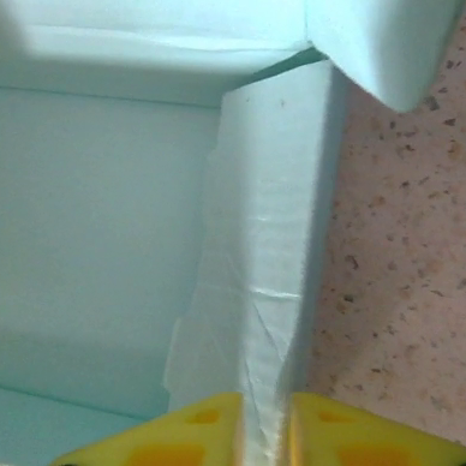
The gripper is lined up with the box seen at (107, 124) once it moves 2 inches to the left and 2 inches up.
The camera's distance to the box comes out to 6 inches.
